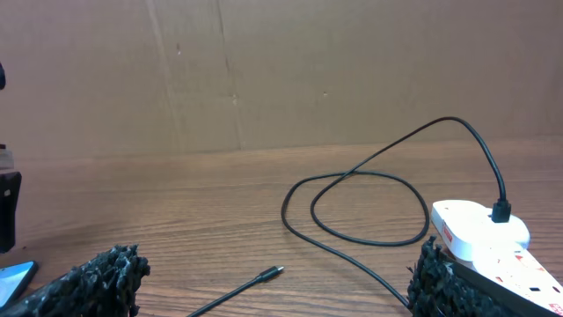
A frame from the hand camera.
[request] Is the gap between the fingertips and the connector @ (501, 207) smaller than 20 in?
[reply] yes
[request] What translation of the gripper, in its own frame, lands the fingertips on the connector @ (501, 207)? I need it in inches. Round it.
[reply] 9 in to the right, 4 in down and 6 in forward
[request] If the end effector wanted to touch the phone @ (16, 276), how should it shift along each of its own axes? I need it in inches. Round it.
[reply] 13 in to the left, 8 in down and 7 in forward
